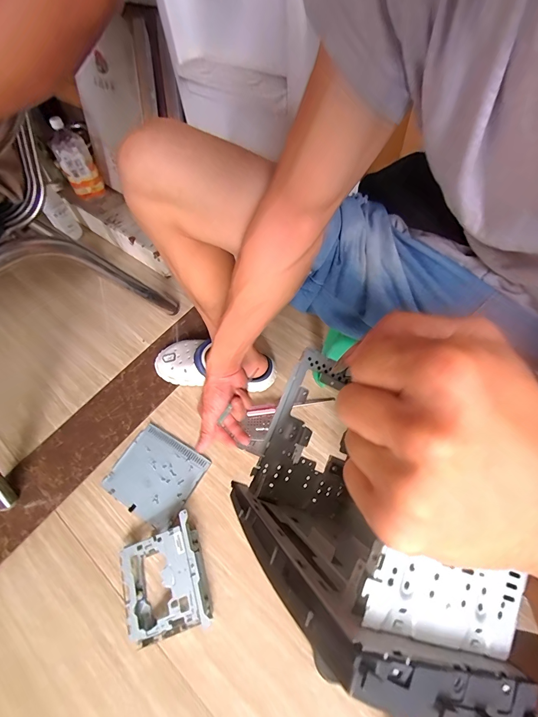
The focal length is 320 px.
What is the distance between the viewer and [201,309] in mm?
553

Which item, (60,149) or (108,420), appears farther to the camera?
(60,149)

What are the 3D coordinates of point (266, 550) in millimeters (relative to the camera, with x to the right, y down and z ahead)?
(-2, 122, 204)

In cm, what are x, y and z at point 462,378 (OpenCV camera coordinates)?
(6.3, 0.6, 10.4)

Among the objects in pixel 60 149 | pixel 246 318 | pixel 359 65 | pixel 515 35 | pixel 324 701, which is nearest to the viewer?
pixel 515 35

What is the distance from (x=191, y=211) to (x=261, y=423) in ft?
1.434

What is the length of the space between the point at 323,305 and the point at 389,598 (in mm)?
375

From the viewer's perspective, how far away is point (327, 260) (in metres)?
0.414

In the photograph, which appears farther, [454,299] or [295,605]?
[454,299]

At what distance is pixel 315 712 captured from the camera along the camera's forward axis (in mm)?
465

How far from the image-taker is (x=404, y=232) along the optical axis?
40.6 cm

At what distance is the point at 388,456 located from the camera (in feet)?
0.403

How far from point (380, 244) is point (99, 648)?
0.742 m

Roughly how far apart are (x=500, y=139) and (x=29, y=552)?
0.852 metres

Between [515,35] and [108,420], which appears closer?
[515,35]

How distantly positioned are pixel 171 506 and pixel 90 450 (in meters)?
0.221

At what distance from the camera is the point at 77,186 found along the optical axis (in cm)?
89.5

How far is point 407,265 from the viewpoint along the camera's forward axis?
1.263ft

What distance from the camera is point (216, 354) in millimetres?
462

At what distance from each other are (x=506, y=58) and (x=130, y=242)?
901 millimetres

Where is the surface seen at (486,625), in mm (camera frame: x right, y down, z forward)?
(110, 135, 162)

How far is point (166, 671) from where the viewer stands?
487 millimetres

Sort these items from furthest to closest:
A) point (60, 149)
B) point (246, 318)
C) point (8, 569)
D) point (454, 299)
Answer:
point (60, 149)
point (8, 569)
point (246, 318)
point (454, 299)
